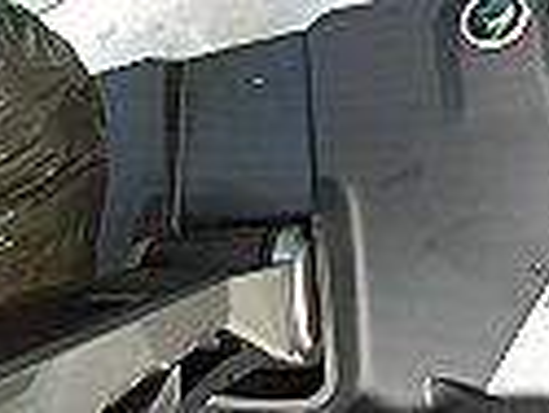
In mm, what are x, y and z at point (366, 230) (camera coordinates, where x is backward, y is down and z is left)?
(-415, 25, -94)

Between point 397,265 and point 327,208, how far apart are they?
0.090 meters

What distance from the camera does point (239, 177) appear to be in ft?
1.603

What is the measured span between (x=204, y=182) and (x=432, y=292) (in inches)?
11.42

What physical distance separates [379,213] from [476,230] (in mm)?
91

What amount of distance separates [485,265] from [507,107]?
15.4cm

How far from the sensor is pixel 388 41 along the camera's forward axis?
16.88 inches

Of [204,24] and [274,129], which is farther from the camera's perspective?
[204,24]

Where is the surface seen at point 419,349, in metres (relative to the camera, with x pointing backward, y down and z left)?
(-0.395, 0.139, -0.140)

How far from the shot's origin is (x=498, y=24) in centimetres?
39.7

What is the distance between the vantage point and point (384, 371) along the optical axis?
397mm

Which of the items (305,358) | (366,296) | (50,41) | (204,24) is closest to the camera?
(50,41)

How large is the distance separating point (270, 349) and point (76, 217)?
0.584ft

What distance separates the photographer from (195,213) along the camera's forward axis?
0.504 meters

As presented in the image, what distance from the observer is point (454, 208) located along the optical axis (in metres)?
0.404

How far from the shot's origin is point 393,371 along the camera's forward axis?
1.298 feet

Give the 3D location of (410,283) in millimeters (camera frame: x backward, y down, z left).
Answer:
(-404, 76, -134)

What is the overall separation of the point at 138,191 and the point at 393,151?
0.308 metres

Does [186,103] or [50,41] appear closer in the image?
[50,41]

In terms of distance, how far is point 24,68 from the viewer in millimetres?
231

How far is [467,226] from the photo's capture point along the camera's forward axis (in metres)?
0.399

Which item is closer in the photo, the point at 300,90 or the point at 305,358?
the point at 305,358

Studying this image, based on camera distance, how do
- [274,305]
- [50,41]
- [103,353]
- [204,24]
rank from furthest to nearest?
1. [204,24]
2. [274,305]
3. [50,41]
4. [103,353]
